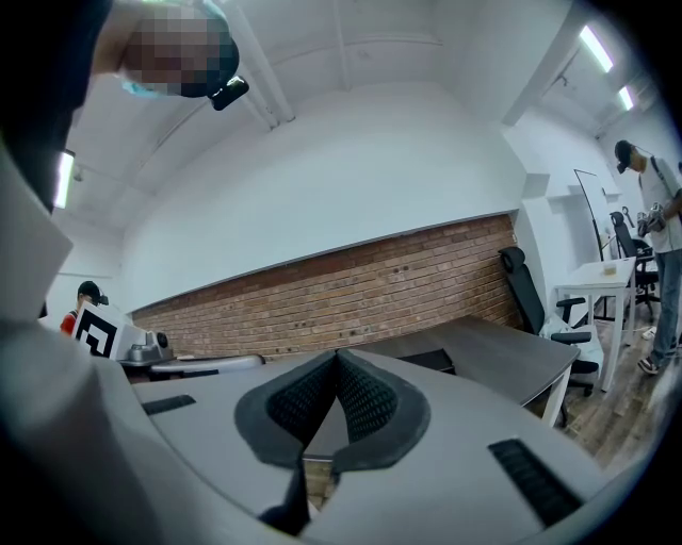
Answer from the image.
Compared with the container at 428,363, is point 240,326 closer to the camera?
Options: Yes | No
No
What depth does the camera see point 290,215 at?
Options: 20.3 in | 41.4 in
41.4 in
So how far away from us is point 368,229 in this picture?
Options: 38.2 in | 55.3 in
38.2 in
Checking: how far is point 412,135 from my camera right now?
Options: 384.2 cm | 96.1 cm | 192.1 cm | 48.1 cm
96.1 cm
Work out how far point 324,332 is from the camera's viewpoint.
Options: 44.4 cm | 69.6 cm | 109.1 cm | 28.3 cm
109.1 cm
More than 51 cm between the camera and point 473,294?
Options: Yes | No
Yes
